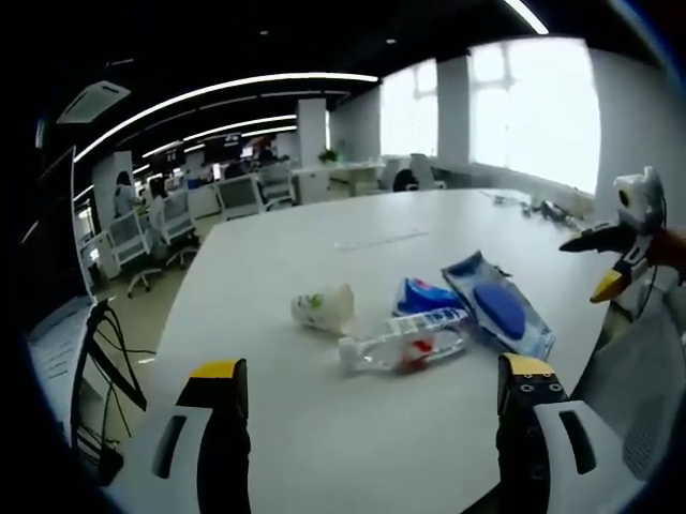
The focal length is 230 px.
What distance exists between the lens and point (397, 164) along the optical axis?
238.5cm

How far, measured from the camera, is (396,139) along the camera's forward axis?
385.9cm

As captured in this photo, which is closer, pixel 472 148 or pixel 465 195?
pixel 465 195

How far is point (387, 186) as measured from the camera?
2.521 metres

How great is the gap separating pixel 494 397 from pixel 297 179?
3.281 metres

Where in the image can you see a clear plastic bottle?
(405,343)

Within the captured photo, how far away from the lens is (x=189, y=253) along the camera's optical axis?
2.351 metres

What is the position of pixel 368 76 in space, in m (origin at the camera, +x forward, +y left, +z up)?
(3.252, -0.019, 3.595)

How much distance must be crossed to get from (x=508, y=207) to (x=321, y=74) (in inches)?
151.77

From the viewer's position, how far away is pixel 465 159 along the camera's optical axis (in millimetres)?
2663

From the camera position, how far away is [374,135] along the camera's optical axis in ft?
14.447

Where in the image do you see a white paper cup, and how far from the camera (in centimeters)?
[323,307], 30.7 centimeters

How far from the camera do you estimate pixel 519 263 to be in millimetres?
505

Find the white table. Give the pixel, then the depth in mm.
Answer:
[354, 428], 200 mm

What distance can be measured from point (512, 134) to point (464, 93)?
948 millimetres

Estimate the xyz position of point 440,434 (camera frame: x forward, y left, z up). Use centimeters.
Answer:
(18.6, -7.9, -18.3)

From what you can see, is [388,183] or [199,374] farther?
[388,183]

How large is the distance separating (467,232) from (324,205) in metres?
0.674

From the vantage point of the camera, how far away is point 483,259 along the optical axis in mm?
375

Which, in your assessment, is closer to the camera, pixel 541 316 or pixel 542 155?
pixel 541 316
